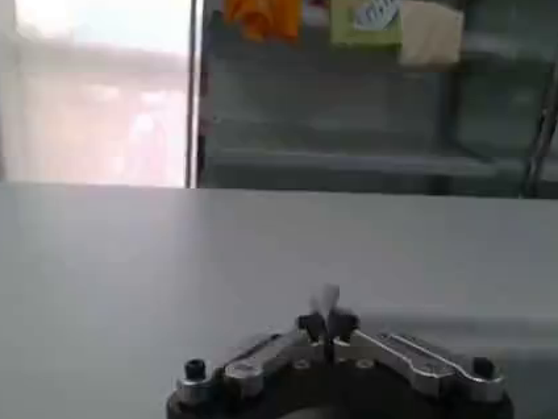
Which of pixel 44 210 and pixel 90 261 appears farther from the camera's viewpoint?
pixel 44 210

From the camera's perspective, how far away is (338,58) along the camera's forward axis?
1.486 m

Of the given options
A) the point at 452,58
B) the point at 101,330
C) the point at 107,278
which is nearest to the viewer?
the point at 101,330

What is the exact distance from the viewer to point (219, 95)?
1.446 meters

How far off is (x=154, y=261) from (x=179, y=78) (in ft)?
4.394

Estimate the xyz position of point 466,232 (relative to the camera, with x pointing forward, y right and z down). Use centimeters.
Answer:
(54.4, 24.0, 2.9)

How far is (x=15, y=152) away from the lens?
1.611 m

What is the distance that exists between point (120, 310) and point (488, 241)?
426 mm

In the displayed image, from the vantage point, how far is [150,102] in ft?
5.285

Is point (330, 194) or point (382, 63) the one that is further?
point (382, 63)

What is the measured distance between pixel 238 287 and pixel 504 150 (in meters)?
1.260

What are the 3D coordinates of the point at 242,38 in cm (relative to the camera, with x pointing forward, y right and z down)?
(140.0, -11.4, -54.5)

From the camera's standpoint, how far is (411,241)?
0.496 metres

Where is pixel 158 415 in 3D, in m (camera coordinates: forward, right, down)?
(0.230, -0.063, 0.109)

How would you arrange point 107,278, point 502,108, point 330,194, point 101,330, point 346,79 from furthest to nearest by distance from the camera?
point 346,79 → point 502,108 → point 330,194 → point 107,278 → point 101,330

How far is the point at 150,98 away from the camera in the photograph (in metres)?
1.605

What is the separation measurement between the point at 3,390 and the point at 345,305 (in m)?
0.233

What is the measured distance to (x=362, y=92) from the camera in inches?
60.93

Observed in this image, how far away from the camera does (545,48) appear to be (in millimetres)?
1178

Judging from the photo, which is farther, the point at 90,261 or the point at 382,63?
the point at 382,63

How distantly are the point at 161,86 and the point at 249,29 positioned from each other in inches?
25.58

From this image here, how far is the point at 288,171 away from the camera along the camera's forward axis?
1.538 metres

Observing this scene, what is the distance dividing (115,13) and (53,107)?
0.397 meters
